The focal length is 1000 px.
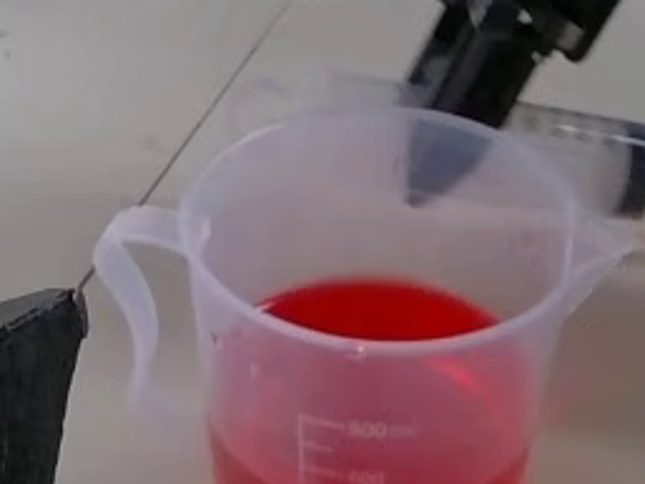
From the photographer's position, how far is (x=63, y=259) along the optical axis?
0.38m

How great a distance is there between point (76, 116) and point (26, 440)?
396mm

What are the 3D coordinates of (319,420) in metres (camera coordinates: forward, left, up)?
(0.217, 0.001, -0.039)

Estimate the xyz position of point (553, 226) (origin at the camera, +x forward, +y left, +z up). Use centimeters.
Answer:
(24.7, -5.8, 0.4)

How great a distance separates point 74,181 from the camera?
0.42 metres

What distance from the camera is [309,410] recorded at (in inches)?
8.51

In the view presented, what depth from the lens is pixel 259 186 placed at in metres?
0.27

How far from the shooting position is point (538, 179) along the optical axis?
0.819 feet

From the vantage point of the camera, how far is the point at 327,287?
0.29m

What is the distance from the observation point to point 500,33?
0.989 ft

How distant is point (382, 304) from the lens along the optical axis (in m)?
0.28

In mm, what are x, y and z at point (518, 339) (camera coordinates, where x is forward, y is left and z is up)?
(209, -41, -21)

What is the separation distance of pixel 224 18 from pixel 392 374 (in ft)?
1.25

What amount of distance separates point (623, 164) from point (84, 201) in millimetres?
212

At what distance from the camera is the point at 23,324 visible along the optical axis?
0.09 metres
